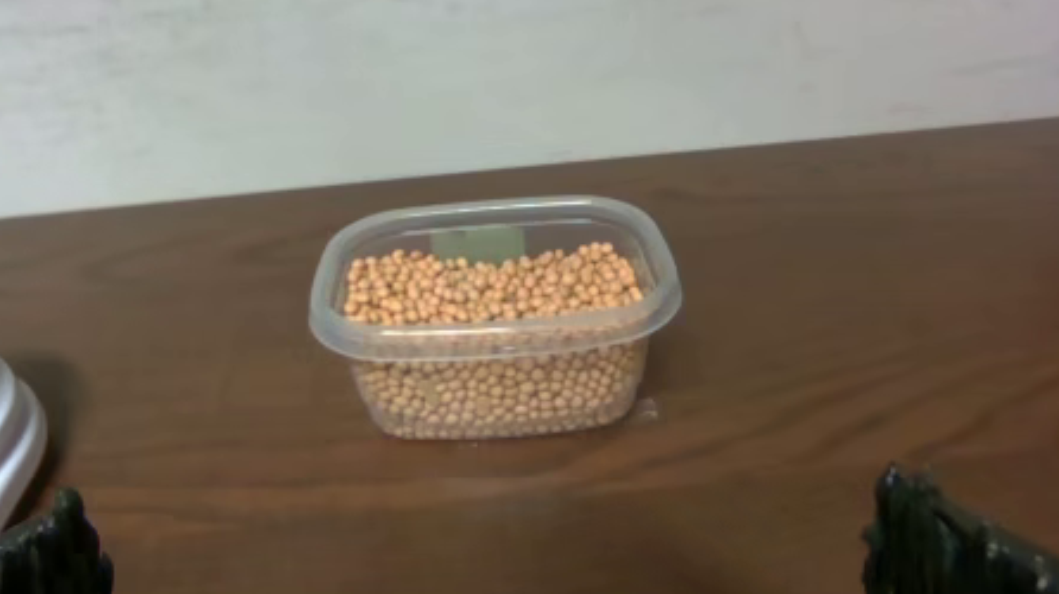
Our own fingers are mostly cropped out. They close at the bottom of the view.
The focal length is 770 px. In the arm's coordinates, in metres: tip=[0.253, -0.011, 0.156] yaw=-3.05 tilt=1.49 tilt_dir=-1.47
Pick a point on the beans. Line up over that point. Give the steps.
Beans: at (490, 295)
Where the gripper would land: below the picture
Error right in the picture ≈ -0.003 m
Error up in the picture ≈ 0.253 m
Picture right, in the arm's axes = (cos(yaw), sin(yaw)) = (cos(-3.05), sin(-3.05)) = (-0.996, -0.091)
Picture up, in the arm's axes = (-sin(yaw), cos(yaw)) = (0.091, -0.996)
Move = error right × picture right + error up × picture up = -0.003 × (-0.996, -0.091) + 0.253 × (0.091, -0.996) = (0.026, -0.252) m
Target = tip + move = (0.253, -0.011) + (0.026, -0.252) = (0.279, -0.263) m
Distance to move = √(0.026² + (-0.252)²) = 0.253 m
Lined up already (within 0.02 m)? 0.253 ≥ 0.02, so no
